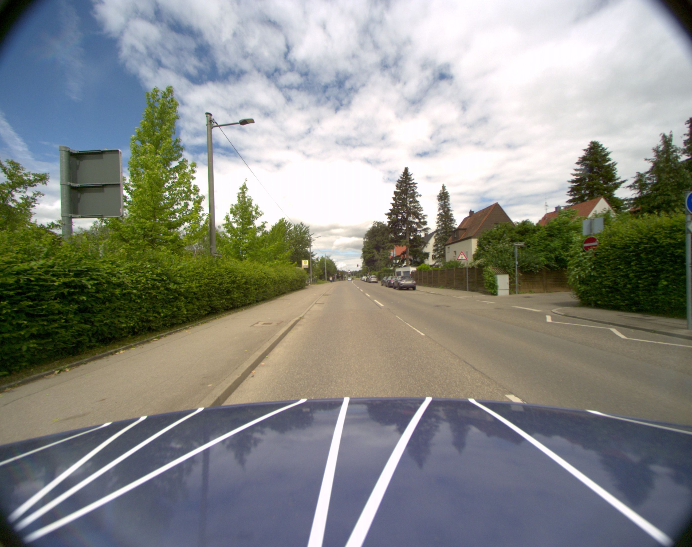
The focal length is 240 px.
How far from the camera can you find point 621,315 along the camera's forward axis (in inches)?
338

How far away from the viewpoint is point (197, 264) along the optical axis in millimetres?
8396

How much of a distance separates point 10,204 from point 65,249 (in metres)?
2.75

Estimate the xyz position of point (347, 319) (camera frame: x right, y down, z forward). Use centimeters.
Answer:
(1, 170, 958)

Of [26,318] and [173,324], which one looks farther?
[173,324]

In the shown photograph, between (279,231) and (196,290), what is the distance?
18.7 m

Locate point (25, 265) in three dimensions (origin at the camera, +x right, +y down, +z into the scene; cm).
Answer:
(-528, -18, 398)

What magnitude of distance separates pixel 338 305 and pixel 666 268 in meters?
11.9

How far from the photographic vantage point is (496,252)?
1702cm

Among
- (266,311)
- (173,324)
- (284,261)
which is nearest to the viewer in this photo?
(173,324)

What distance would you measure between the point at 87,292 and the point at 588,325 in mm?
13063

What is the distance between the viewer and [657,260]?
749cm

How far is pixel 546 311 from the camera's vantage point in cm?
1068

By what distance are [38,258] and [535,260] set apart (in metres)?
21.7

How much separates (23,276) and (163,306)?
9.82 ft

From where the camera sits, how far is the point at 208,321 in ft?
28.6

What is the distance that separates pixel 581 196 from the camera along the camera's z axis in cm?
4152

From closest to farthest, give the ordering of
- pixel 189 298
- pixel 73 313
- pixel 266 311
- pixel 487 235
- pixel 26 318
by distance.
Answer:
pixel 26 318, pixel 73 313, pixel 189 298, pixel 266 311, pixel 487 235

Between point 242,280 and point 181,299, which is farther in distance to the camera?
point 242,280

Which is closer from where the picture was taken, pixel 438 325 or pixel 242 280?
pixel 438 325

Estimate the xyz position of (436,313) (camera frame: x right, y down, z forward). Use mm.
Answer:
(3943, 1640, 10728)

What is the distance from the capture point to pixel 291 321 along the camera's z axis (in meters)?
8.75

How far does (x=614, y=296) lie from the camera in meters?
8.72
